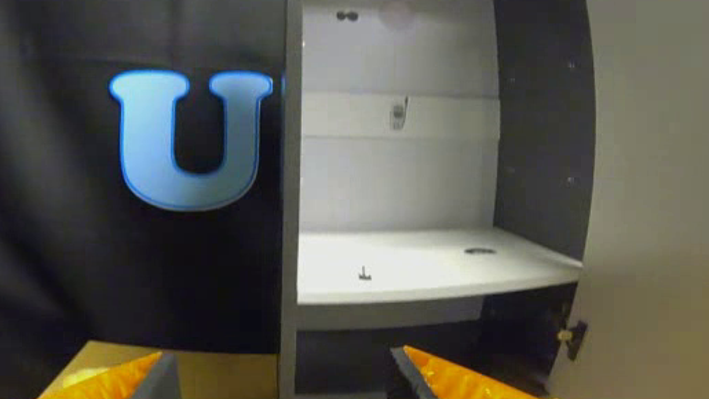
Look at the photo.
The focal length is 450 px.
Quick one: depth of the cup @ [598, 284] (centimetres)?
Not in frame.
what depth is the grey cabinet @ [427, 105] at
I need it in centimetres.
71.1 cm.
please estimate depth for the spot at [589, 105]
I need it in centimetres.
48.8 cm.
